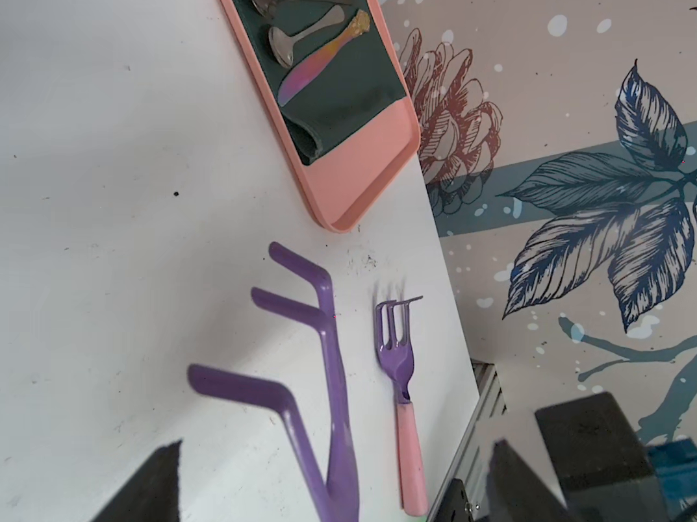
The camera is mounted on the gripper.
Straight-line range from the fingertips to the pink handle near [408, 437]: 16.3 inches.
The left/right displacement of the pink tray near [343, 183] relative to the tool tip is 0.4 inches right.
